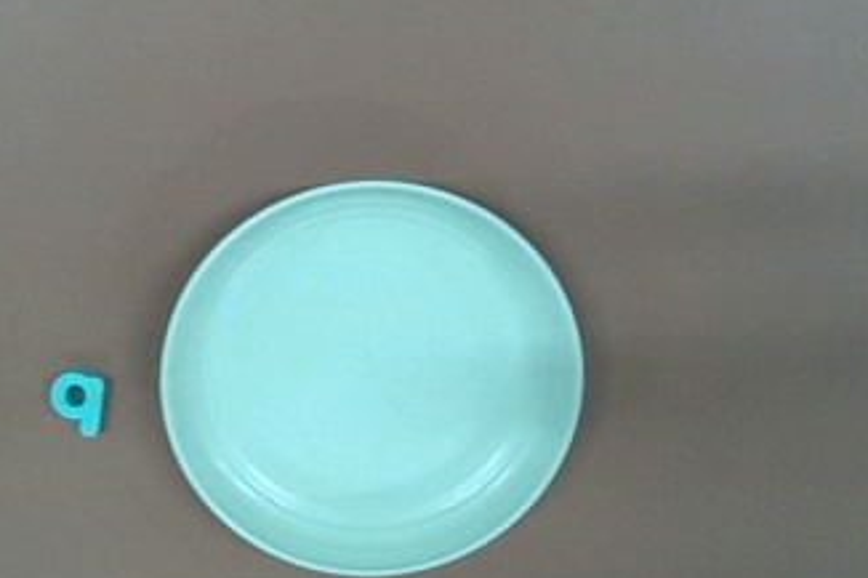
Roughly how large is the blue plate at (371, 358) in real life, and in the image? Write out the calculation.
Physical size ≈ 19.8 cm
Opposite edges: (161, 378), (581, 378)
Size in the image = 581 − 161 = 420 px
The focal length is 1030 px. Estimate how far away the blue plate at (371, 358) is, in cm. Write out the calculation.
Depth = focal length × physical size / size in the image = 1030 × 19.8 / 420 = 48.6 cm
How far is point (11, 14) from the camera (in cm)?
46.2
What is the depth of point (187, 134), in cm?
47.8
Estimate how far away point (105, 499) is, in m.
0.526
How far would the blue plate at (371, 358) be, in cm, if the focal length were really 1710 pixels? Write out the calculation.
Depth = focal length × physical size / size in the image = 1710 × 19.8 / 420 = 80.6 cm
